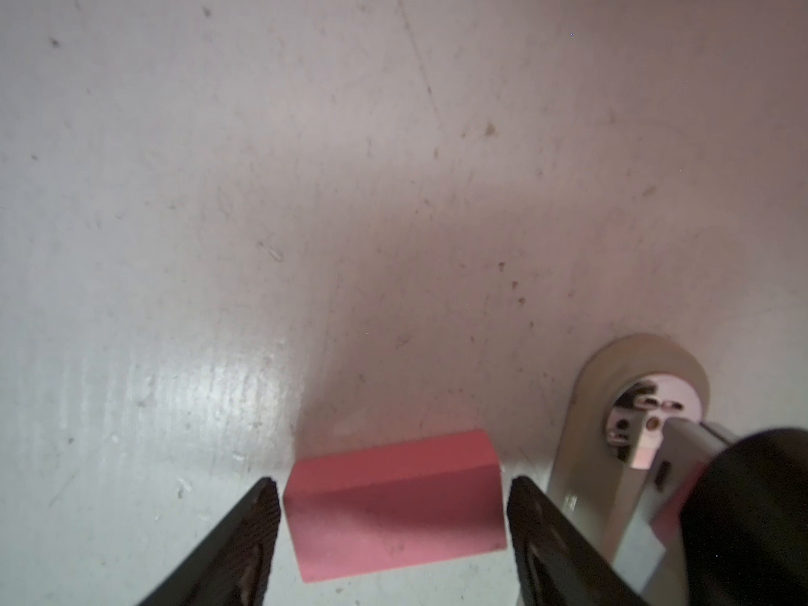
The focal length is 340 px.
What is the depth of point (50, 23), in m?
0.077
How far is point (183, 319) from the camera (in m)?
0.094
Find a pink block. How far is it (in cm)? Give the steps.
Location: (394, 516)
Endpoints: (288, 524), (502, 488)
Apparent size = sqrt((502 - 288)^2 + (524 - 488)^2) = 217 px
Real size: about 6.0 cm
Distance = focal length * real size / apparent size = 340 * 6.0 / 217 = 9.4 cm
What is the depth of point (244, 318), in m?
0.096
